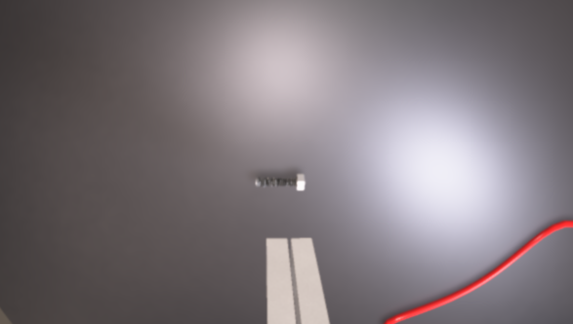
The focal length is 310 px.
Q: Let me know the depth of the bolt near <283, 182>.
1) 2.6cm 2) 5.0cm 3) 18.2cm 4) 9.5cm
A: 3
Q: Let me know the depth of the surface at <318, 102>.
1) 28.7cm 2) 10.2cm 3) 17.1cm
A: 3
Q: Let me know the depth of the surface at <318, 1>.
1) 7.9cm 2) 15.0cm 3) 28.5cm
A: 2
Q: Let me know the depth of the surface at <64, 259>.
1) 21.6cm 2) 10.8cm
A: 1
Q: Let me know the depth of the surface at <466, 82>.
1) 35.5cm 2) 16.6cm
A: 2
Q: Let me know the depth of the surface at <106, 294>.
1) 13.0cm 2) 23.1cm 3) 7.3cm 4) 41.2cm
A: 2
